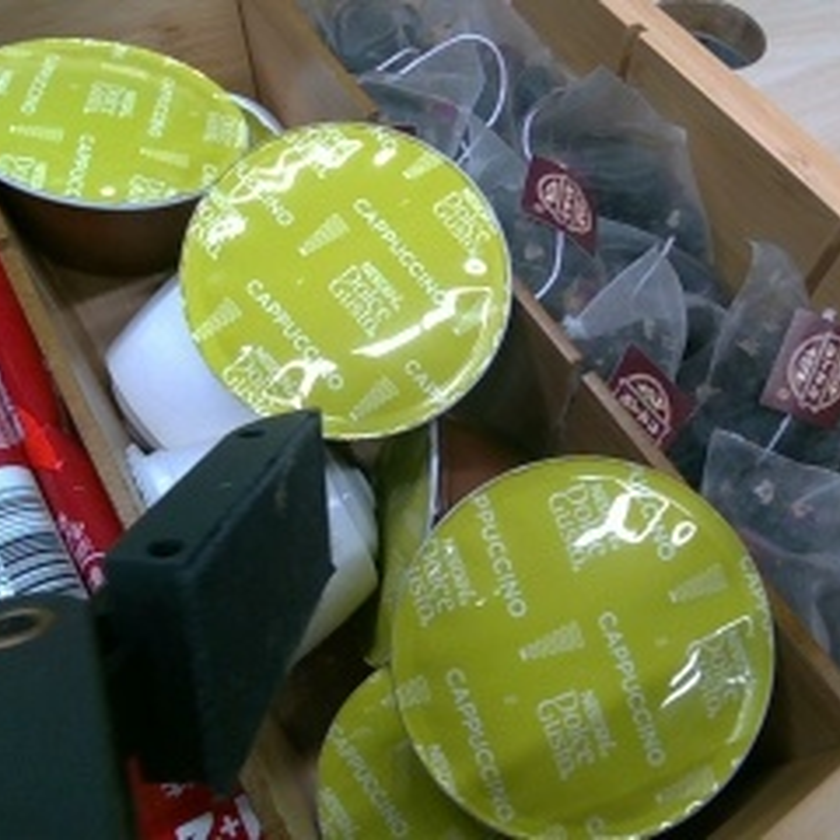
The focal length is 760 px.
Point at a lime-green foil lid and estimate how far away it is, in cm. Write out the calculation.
Pixel: (582, 628)
Opposite edges: (393, 647), (771, 647)
Size in the image = 771 - 393 = 378 px
Actual size ~ 5.1 cm
Depth = focal length * actual size / size in the image = 760 * 5.1 / 378 = 10.3 cm
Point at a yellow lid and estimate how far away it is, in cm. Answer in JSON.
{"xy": [89, 120], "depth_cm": 14.5}
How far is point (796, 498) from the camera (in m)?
0.143
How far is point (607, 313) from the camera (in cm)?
14.4
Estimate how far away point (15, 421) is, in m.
0.118
